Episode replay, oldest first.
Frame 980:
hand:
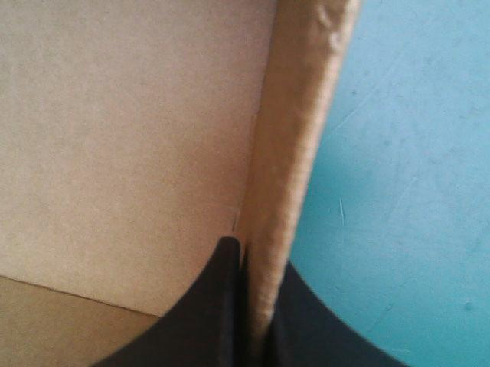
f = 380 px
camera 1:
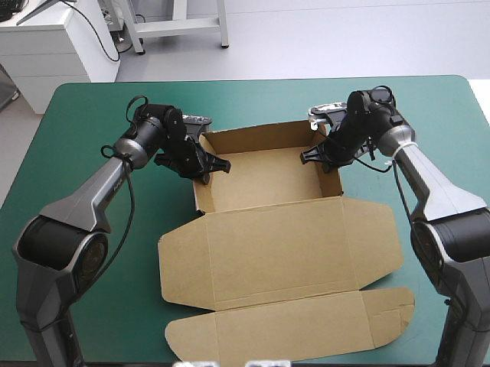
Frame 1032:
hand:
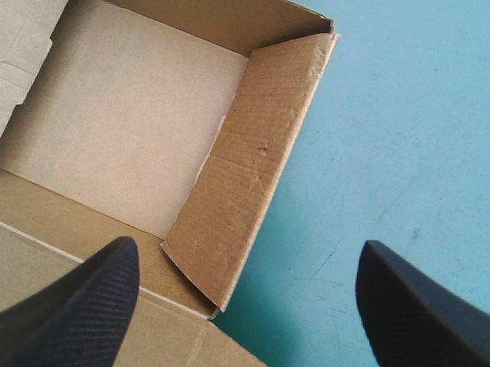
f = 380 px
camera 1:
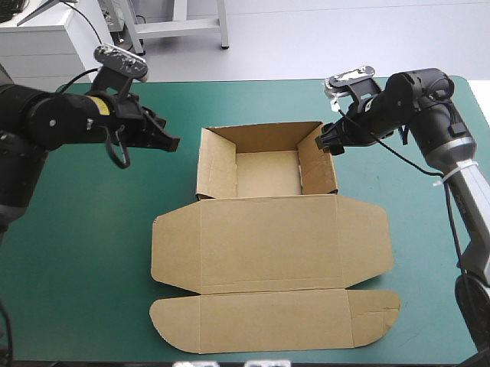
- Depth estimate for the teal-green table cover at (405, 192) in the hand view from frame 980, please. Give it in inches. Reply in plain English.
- The scene depth at the teal-green table cover at (405, 192) in the hand view from frame 980 is 6.8in.
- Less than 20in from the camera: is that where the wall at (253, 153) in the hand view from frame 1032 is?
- Yes
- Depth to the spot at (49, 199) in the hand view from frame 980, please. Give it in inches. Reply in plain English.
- The z-distance from the camera to the spot at (49, 199) in the hand view from frame 980 is 7.5in.
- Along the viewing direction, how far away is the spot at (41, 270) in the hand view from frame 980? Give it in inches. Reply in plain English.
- The spot at (41, 270) in the hand view from frame 980 appears at a camera distance of 7.9in.
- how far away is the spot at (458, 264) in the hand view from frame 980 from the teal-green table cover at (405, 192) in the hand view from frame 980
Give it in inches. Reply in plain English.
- distance from the teal-green table cover at (405, 192) in the hand view from frame 980 to the spot at (458, 264) in the hand view from frame 980 is roughly 1.7in
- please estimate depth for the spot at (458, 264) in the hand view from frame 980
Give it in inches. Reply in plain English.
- In camera coordinates, the spot at (458, 264) in the hand view from frame 980 has a depth of 7.0in.
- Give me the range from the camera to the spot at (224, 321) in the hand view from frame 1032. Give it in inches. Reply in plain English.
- The spot at (224, 321) in the hand view from frame 1032 is at a depth of 12.5in.
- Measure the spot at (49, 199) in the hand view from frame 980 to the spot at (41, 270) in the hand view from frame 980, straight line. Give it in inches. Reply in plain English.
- The estimated distance from the spot at (41, 270) in the hand view from frame 980 to the spot at (49, 199) in the hand view from frame 980 is 1.6in.
